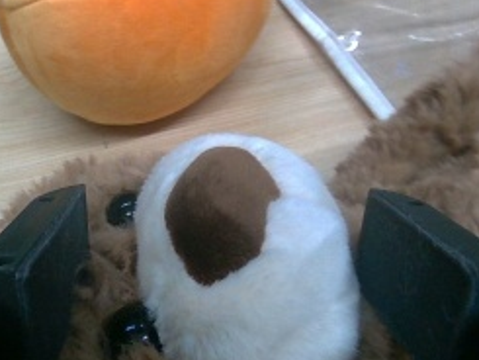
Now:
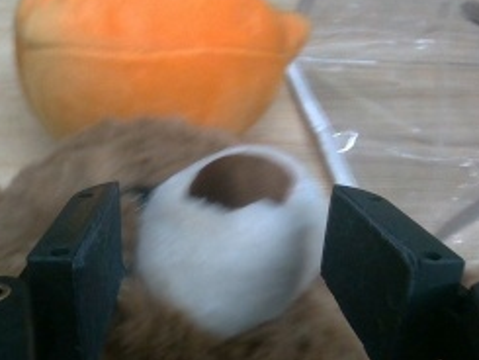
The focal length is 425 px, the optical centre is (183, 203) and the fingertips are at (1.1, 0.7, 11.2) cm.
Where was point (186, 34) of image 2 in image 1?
out of view
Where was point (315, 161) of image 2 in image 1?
[325, 70]
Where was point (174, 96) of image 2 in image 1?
[168, 23]
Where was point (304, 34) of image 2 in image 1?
out of view
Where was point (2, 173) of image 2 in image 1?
[16, 154]
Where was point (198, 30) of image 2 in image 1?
out of view
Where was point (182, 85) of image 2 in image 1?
[172, 5]
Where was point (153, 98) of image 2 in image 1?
[147, 30]
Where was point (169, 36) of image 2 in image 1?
out of view
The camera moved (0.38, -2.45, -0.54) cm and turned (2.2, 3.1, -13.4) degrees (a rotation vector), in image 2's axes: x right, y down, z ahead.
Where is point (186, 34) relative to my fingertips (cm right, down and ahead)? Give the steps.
Match in image 1: out of view, so can't triangulate
Depth by eye ≈ 17.7 cm
Right of the camera = (x - centre x) * depth / focal length = (186 - 183) * 17.7 / 425 = 0.1 cm
Down from the camera = (y - centre y) * depth / focal length = (34 - 203) * 17.7 / 425 = -7.0 cm
Offset = (right, down, depth) - fingertips = (0.1, -7.0, 17.7) - (1.1, 0.7, 11.2) = (-1.0, -7.7, 6.5) cm
If I closed now, would that point be between the fingertips? no
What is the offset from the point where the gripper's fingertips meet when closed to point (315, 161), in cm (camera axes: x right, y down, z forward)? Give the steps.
Match in image 1: (325, 70)
Lens distortion: small
With the camera's turn undone = (325, 70) rotated by (-2.2, -3.1, 13.4) degrees = (323, 122)
Shift in y = 122 - 161 = -39 px
Pixels from centre = 122 - 203 = -81 px
Depth = (focal length * move down - pixels from centre * move ahead) / shift = (425 * (-2.45) - (-81) * (-0.54)) / (-39) = (-1041.25 - 43.74) / (-39) = -1084.99 / (-39) = 27.8 cm
Right of the camera = (x - centre x) * depth / focal length = (315 - 183) * 27.8 / 425 = 8.6 cm
Down from the camera = (y - centre y) * depth / focal length = (161 - 203) * 27.8 / 425 = -2.7 cm
Offset = (right, down, depth) - fingertips = (8.6, -2.7, 27.8) - (1.1, 0.7, 11.2) = (7.5, -3.4, 16.6) cm
If I closed now, would that point be between the fingertips? no
